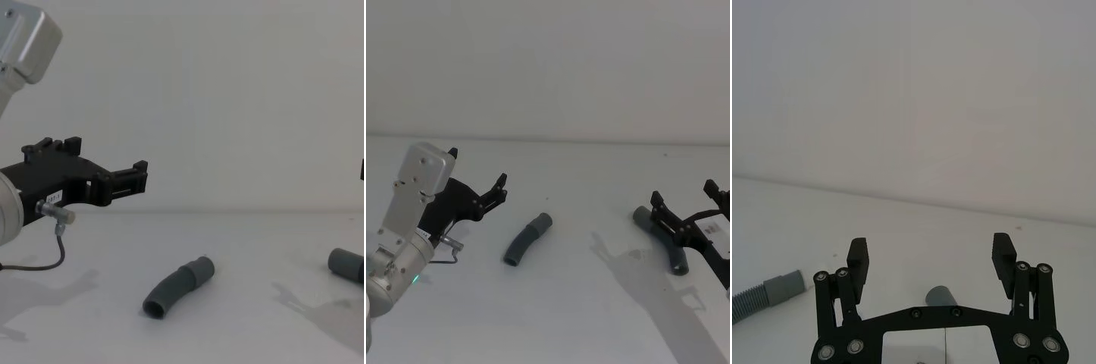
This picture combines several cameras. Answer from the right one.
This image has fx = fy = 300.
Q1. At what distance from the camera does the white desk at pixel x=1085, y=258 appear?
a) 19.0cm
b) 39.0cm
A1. b) 39.0cm

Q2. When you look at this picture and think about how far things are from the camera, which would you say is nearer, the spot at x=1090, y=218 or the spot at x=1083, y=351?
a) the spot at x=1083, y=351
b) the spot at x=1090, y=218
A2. a) the spot at x=1083, y=351

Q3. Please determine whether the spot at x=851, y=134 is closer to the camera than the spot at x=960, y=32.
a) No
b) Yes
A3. a) No

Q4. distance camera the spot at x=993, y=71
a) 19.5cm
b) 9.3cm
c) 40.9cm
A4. c) 40.9cm

